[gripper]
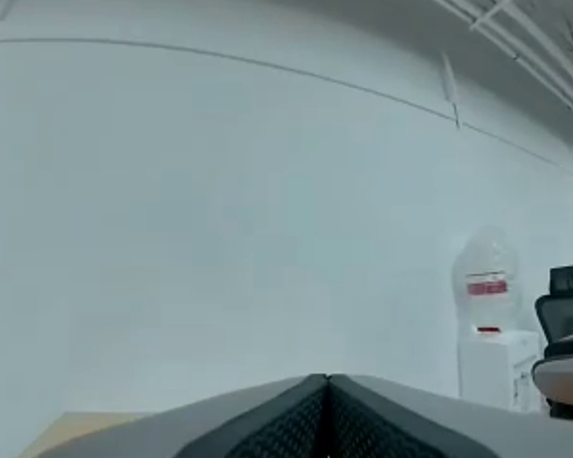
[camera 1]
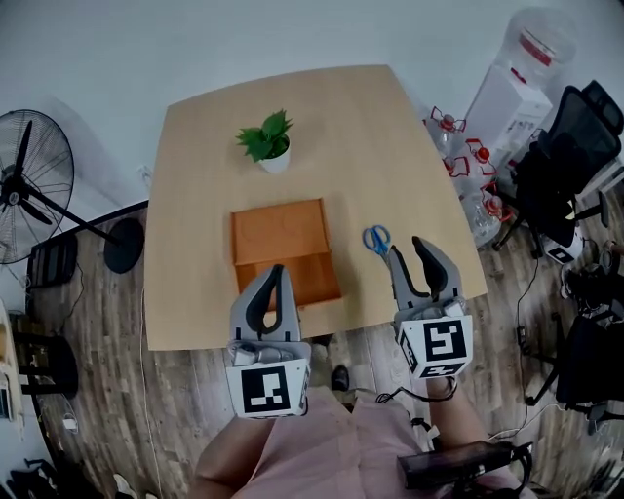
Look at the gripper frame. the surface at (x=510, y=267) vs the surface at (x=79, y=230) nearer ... The surface at (x=79, y=230).
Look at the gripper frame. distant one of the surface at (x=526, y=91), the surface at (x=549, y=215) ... The surface at (x=526, y=91).
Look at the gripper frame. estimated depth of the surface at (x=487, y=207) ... 4.9 feet.
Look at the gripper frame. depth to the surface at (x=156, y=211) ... 3.0 feet.
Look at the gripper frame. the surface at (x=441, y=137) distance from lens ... 4.8 feet.
